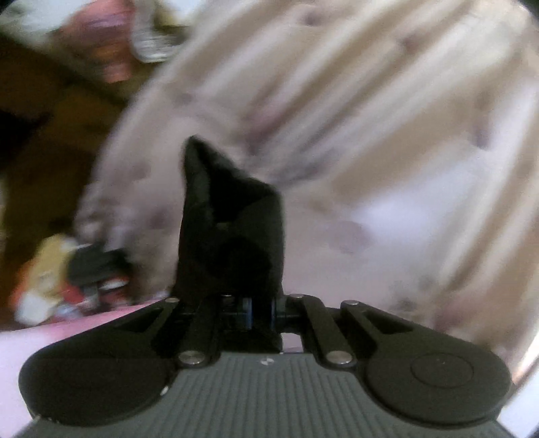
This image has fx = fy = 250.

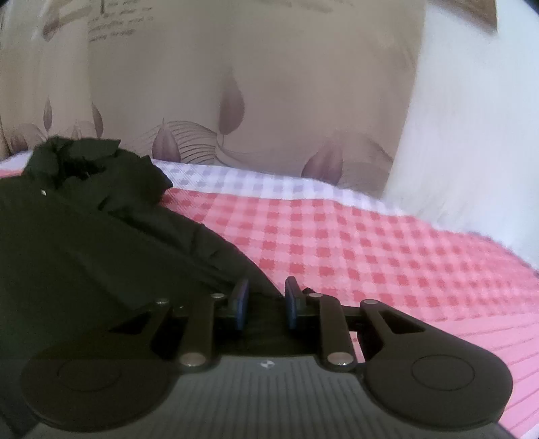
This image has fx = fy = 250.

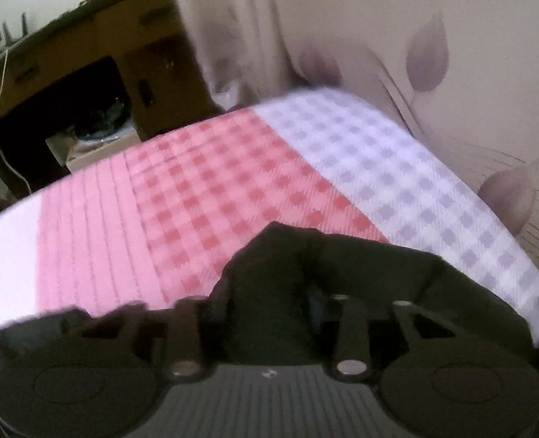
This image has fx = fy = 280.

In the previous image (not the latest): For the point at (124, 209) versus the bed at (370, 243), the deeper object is the bed at (370, 243).
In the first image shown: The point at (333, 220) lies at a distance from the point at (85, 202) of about 26.1 inches.
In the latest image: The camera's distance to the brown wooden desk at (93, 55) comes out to 22.4 inches.
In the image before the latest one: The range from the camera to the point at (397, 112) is 10.4 inches.
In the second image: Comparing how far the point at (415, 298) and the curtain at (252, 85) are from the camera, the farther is the curtain at (252, 85).
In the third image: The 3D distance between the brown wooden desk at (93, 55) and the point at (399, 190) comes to 31.3 inches.
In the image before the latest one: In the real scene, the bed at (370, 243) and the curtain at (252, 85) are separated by 8.9 inches, point to point.
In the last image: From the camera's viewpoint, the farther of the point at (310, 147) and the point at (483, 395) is the point at (310, 147).
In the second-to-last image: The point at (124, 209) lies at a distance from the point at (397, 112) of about 12.8 inches.
